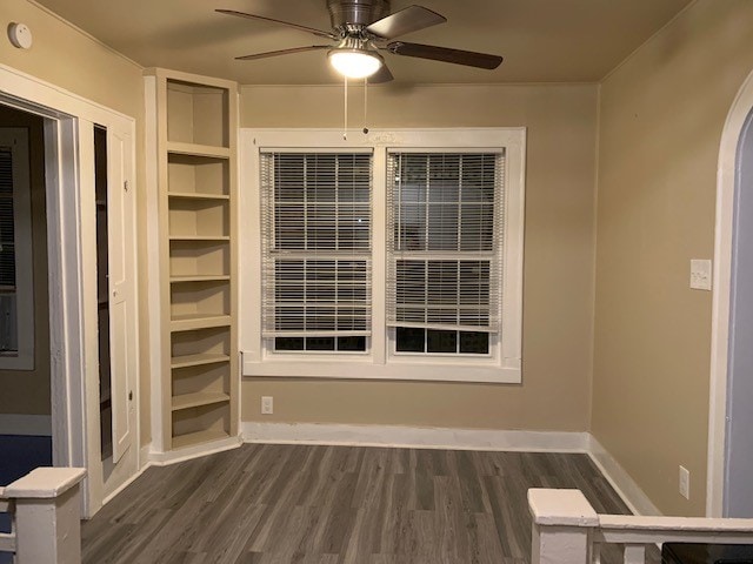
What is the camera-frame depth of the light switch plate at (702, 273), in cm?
238.5
